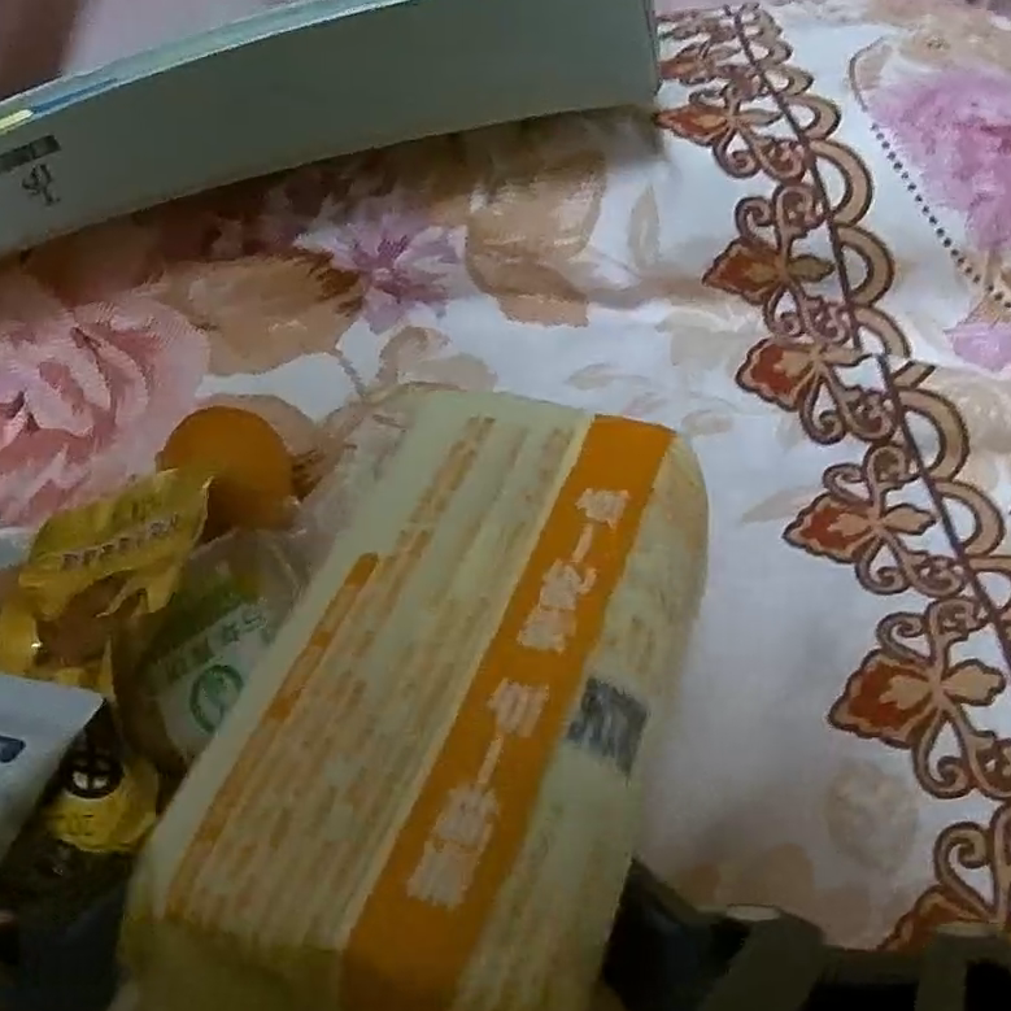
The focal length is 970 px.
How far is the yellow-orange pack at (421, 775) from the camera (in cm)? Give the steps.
Real size ≈ 5.4 cm
Edges: (224, 726), (641, 831)
Size in the image = sqrt((641 - 224)^2 + (831 - 726)^2) = 430 px
Distance from the camera = focal length * real size / size in the image = 970 * 5.4 / 430 = 12.2 cm
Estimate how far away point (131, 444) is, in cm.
26.9
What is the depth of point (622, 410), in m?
0.210
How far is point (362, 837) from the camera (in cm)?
10.8
